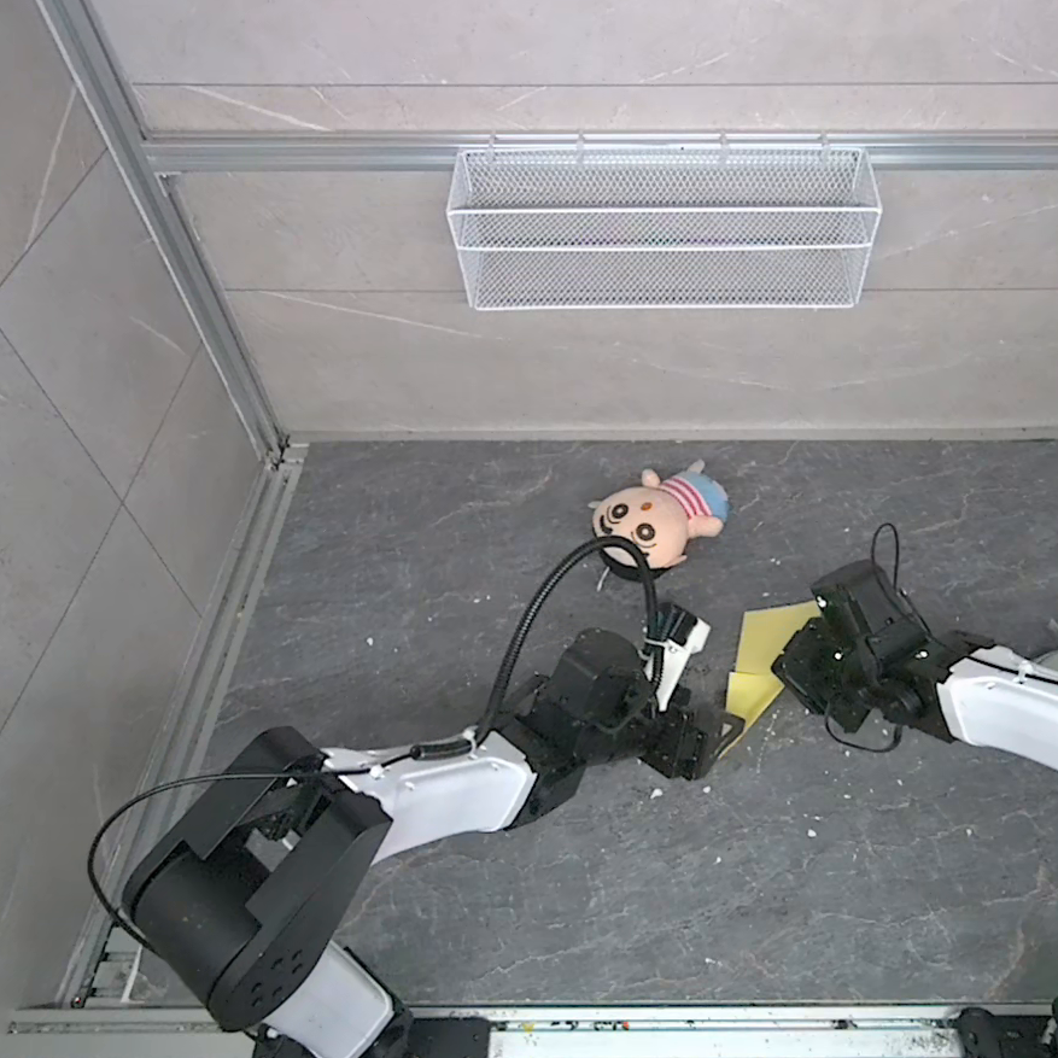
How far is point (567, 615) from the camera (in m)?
1.049
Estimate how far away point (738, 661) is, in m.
0.983
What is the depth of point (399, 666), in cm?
100.1
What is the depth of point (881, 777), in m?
0.920
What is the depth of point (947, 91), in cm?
90.7
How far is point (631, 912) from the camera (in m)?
0.833
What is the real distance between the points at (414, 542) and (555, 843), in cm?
43.1
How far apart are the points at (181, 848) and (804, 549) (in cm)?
79.3
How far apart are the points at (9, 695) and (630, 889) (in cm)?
58.9
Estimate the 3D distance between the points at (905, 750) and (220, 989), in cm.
70.1
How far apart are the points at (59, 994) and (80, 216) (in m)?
0.748
